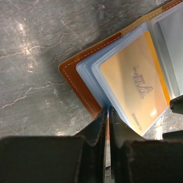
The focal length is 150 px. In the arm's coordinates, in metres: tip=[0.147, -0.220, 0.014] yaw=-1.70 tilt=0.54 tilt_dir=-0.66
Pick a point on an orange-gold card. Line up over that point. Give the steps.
Orange-gold card: at (132, 89)
Where the gripper would land: (105, 108)
Gap right in the image ≈ 0.023 m
Gap up in the image ≈ 0.022 m
Image right, in the arm's axes = (cos(yaw), sin(yaw)) = (cos(-1.70), sin(-1.70)) = (-0.129, -0.992)
Image up, in the arm's axes = (-sin(yaw), cos(yaw)) = (0.992, -0.129)
Move = gap right * image right + gap up * image up = 0.023 * (-0.129, -0.992) + 0.022 * (0.992, -0.129) = (0.019, -0.026) m
New position = tip + move = (0.147, -0.220) + (0.019, -0.026) = (0.166, -0.246) m
Distance to move = sqrt(0.019^2 + (-0.026)^2) = 0.032 m
Already lined up (within 0.02 m)? 0.032 >= 0.02, so no
